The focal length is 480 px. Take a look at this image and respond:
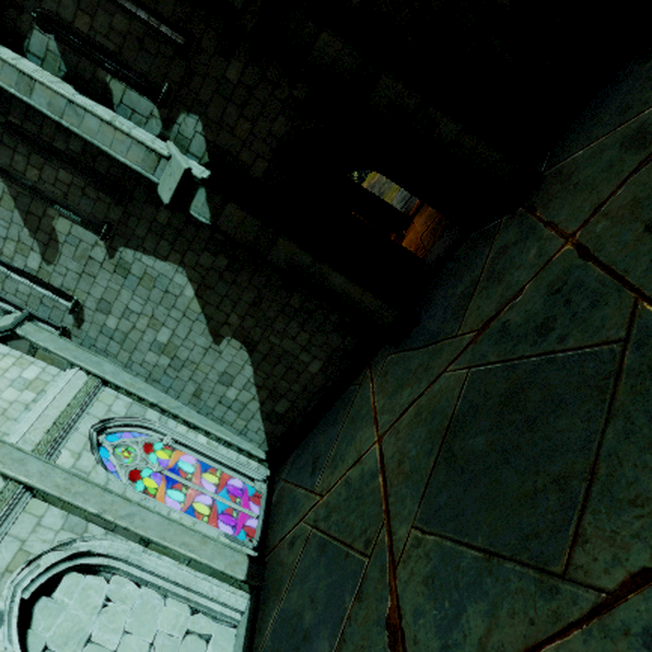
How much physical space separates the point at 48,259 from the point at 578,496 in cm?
1056

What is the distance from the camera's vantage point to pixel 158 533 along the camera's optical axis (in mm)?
8903

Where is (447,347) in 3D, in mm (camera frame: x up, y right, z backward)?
(-341, 1945, -8002)

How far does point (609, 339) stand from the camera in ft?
17.2

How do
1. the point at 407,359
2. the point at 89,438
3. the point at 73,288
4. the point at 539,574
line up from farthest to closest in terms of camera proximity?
the point at 73,288 > the point at 89,438 > the point at 407,359 > the point at 539,574

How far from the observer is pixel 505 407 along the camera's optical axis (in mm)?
6076

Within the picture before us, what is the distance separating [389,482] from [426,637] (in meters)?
2.36

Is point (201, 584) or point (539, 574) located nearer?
point (539, 574)

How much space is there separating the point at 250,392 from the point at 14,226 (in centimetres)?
635

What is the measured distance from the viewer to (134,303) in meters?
10.6

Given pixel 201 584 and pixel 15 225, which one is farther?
pixel 15 225

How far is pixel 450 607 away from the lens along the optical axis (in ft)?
17.1

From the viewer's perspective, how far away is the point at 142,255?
10086 mm

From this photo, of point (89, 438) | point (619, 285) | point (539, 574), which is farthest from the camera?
point (89, 438)

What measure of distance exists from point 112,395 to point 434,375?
24.6 ft

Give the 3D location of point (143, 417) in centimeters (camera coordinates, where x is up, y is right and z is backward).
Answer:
(-216, -431, -1108)

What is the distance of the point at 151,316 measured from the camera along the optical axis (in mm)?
10737

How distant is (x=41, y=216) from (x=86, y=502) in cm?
589

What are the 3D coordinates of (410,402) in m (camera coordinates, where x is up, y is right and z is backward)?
(-1.27, 1.36, -8.13)

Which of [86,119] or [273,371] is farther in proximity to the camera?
[273,371]

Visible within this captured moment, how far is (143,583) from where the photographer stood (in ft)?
28.5

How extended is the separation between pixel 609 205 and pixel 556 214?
0.95 meters

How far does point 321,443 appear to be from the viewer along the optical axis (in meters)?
10.6
